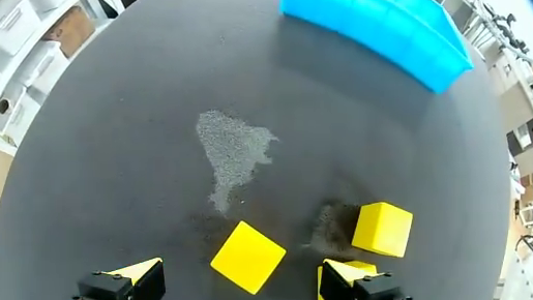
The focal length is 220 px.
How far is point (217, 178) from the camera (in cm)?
15.1
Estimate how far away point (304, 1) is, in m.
0.161
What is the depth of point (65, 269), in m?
0.134
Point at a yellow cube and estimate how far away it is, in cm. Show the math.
Pixel: (249, 257)
Opposite edges: (224, 242), (272, 274)
Size in the image = sqrt((272 - 224)**2 + (274 - 242)**2) = 58 px
Physical size ~ 3.1 cm
Depth = focal length * physical size / size in the image = 220 * 3.1 / 58 = 11.8 cm
